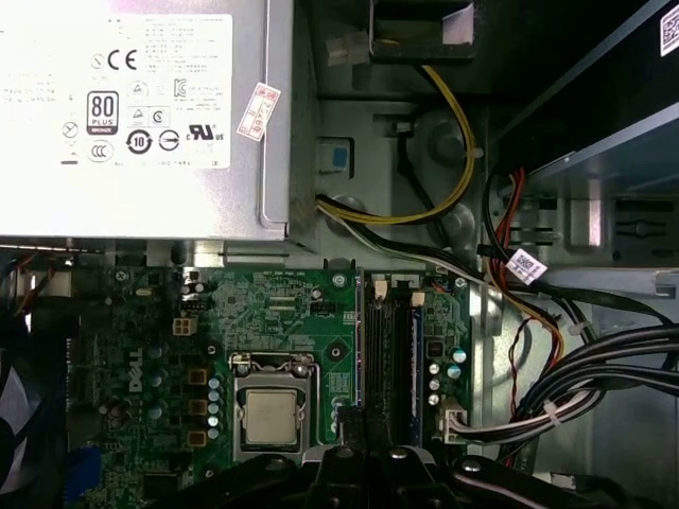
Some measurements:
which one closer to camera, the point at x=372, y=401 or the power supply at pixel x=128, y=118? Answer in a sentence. Between the point at x=372, y=401 and the power supply at pixel x=128, y=118, the one more in the foreground is the power supply at pixel x=128, y=118.
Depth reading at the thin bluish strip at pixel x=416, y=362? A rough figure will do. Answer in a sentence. The camera is separated from the thin bluish strip at pixel x=416, y=362 by 9 in.
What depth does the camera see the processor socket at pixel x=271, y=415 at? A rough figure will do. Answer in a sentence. The picture puts the processor socket at pixel x=271, y=415 at a depth of 10 in.
